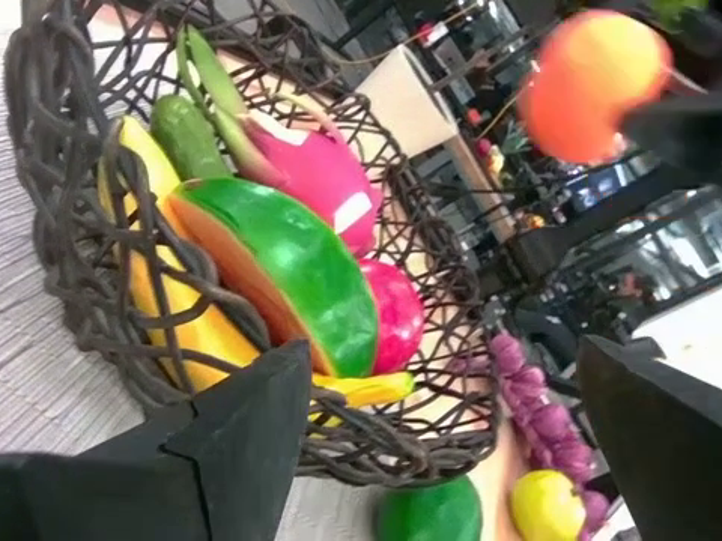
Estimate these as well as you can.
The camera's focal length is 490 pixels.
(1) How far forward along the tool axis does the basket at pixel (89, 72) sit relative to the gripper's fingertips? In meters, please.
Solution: ~0.048 meters
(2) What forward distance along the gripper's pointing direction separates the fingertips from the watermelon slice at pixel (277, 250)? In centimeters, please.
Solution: ~8.0 centimeters
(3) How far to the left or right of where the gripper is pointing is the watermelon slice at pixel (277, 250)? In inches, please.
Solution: Left by 2.2 inches
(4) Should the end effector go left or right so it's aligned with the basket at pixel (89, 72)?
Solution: Left
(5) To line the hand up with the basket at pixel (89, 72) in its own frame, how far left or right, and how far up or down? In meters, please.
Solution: Left by 0.097 meters / up by 0.063 meters
